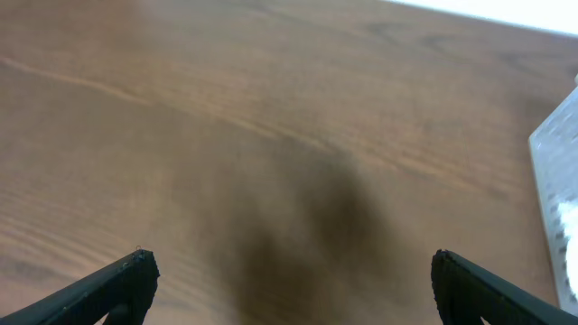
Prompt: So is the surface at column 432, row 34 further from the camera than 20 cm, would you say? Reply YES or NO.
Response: YES

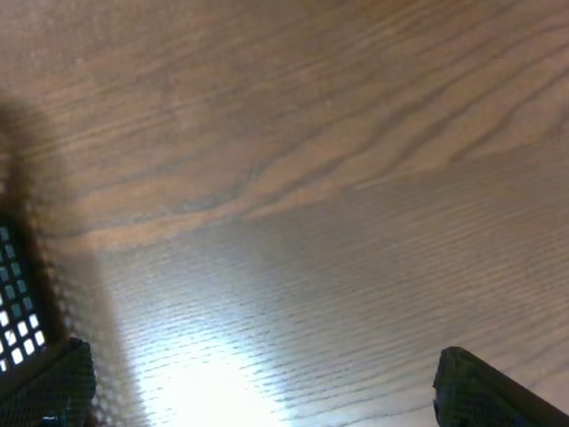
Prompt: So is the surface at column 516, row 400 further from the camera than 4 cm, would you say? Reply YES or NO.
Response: YES

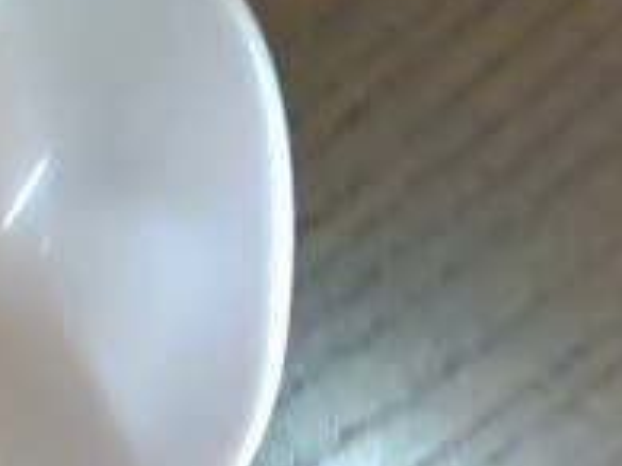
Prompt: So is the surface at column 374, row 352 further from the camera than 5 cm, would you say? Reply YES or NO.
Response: YES

